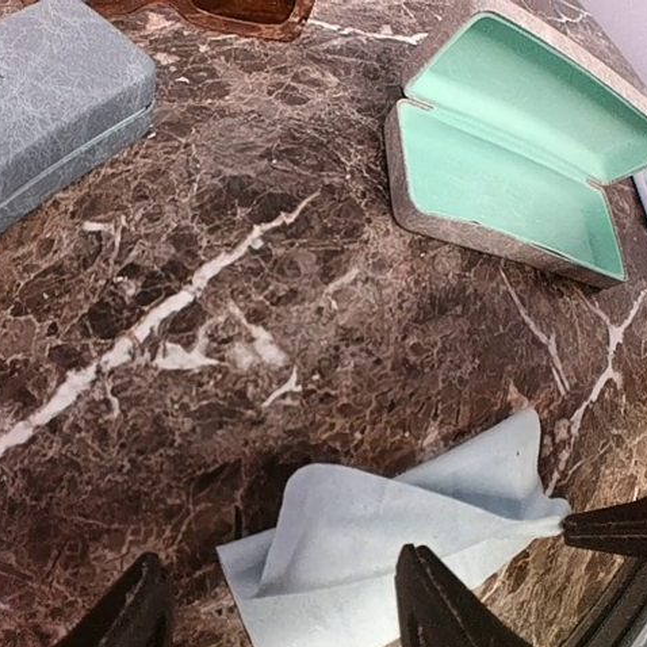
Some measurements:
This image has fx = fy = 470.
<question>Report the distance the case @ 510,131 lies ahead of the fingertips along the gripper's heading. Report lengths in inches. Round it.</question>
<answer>7</answer>
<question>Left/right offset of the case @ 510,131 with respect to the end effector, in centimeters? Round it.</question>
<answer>right: 12</answer>
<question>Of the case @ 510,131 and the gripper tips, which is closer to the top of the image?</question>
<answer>the case @ 510,131</answer>
